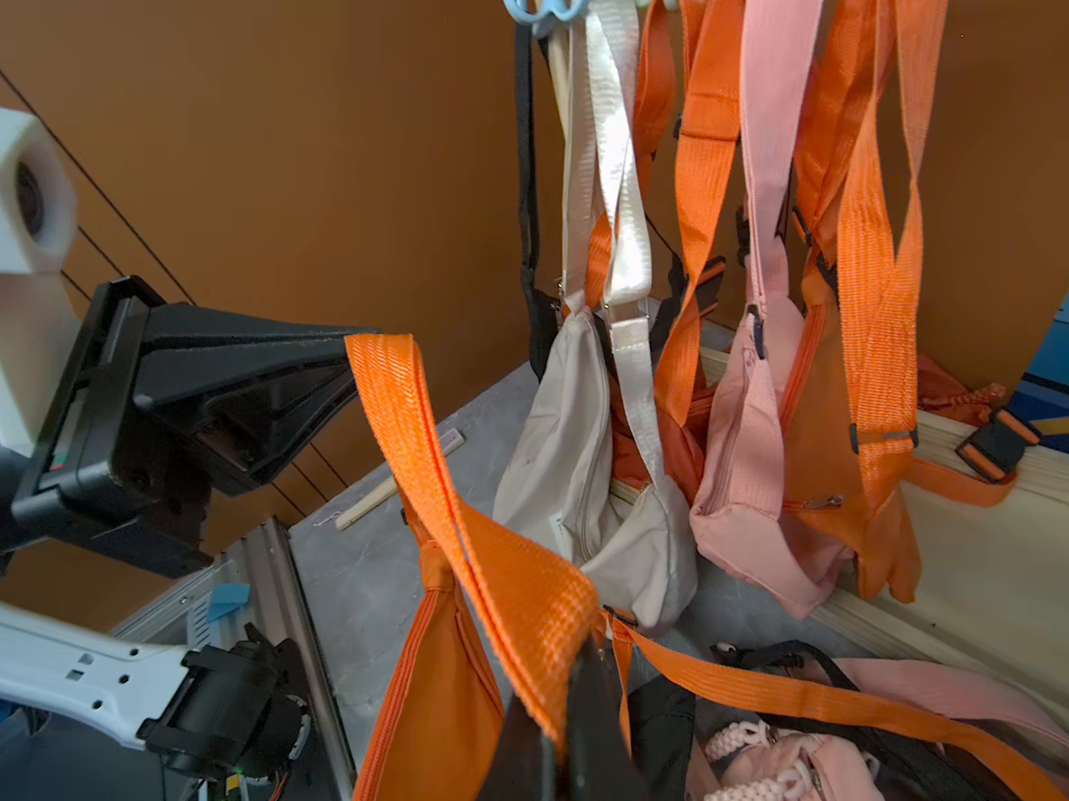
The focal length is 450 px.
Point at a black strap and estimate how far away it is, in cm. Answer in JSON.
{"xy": [542, 305], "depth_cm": 51.6}
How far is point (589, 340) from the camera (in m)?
0.47
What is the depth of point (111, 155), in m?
0.45
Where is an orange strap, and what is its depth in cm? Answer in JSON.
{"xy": [713, 122], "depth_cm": 29.3}
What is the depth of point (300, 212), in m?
0.56
